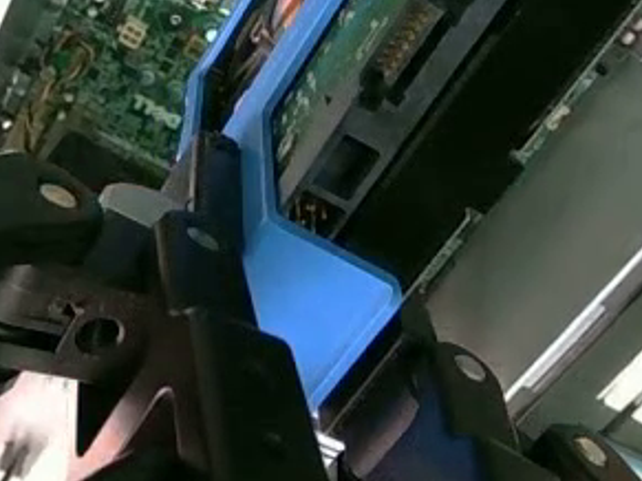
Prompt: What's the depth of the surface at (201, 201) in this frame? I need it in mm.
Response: Approx. 133 millimetres.

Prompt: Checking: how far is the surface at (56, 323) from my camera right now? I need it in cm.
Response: Approx. 10.3 centimetres.

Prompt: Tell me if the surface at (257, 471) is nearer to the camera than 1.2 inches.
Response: No.

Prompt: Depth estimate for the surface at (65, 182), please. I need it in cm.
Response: Approx. 11.1 centimetres.

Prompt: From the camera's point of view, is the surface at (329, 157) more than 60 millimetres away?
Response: Yes.

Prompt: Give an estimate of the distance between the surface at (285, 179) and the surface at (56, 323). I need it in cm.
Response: Approx. 5.0 centimetres.

